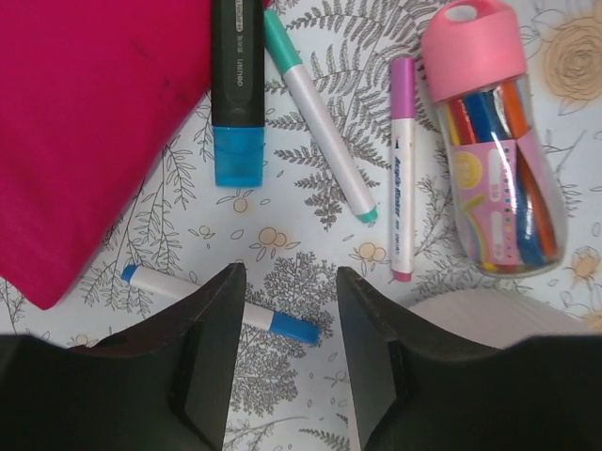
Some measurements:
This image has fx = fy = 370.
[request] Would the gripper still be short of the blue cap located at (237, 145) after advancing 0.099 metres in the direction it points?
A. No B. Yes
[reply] A. No
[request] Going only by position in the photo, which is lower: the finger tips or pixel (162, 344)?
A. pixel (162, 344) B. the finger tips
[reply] A. pixel (162, 344)
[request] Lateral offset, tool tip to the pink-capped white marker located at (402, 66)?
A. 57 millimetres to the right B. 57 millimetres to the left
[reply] A. 57 millimetres to the right
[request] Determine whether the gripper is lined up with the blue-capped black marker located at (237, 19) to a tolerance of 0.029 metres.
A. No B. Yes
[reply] A. No
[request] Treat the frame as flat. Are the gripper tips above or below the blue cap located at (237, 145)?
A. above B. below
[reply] B. below
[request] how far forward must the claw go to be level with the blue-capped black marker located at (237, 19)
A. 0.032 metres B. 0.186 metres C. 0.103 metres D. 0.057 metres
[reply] C. 0.103 metres
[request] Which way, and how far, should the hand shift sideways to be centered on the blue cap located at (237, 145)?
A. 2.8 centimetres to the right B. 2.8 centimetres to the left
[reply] B. 2.8 centimetres to the left
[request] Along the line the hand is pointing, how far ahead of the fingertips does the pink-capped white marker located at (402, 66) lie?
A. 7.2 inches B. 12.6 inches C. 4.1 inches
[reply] C. 4.1 inches
